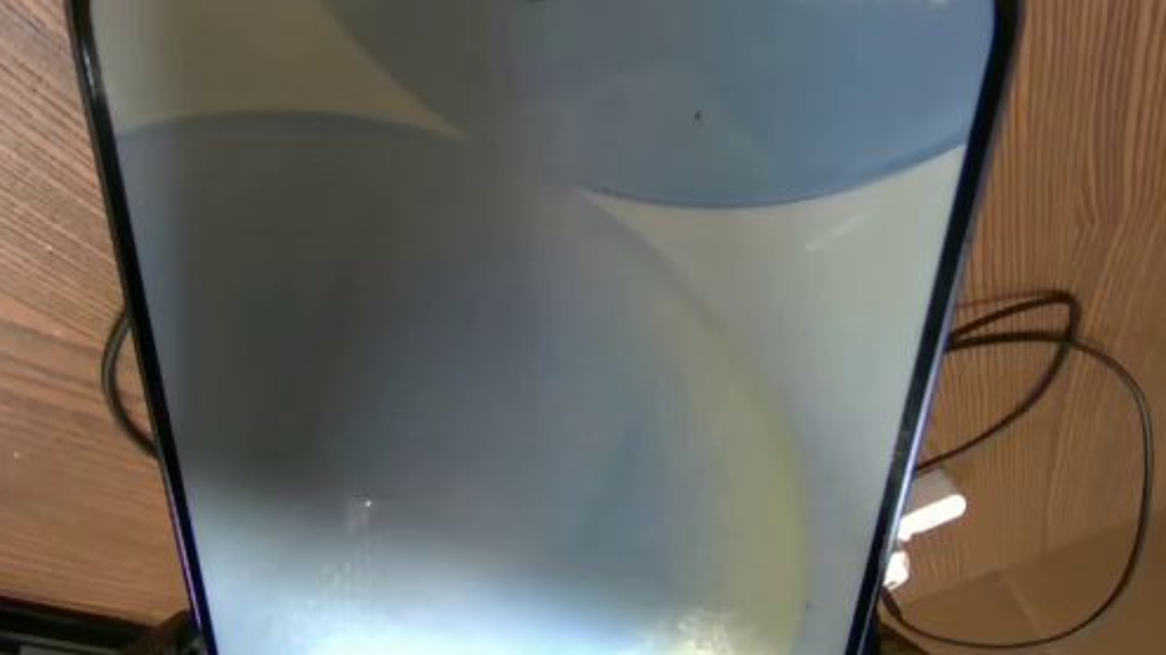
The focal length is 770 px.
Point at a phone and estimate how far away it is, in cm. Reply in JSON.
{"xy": [538, 203], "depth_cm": 6.2}
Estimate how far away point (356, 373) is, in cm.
6.9
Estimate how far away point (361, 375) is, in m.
0.069
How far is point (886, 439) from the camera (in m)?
0.070
